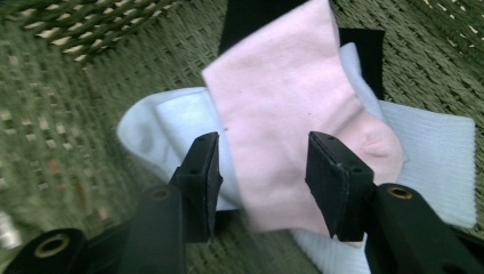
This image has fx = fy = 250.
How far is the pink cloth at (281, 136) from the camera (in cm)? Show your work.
Real size ≈ 8.0 cm
Opposite edges: (234, 161), (355, 98)
Apparent size = sqrt((355 - 234)^2 + (161 - 98)^2) = 136 px
Distance = focal length * real size / apparent size = 250 * 8.0 / 136 = 14.7 cm
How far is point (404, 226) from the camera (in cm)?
5.5
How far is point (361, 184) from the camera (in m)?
0.071
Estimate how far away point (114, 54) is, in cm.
20.7
